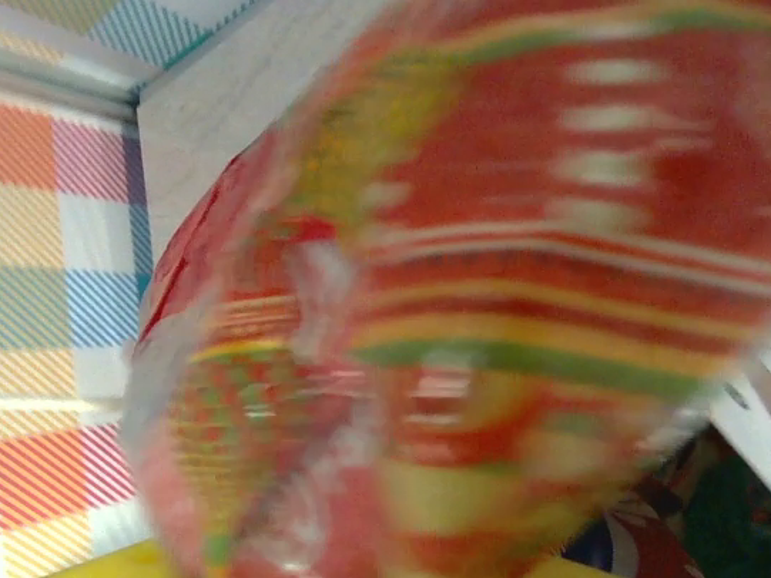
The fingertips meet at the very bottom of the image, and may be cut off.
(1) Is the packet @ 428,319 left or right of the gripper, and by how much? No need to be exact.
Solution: Right 1 centimetre
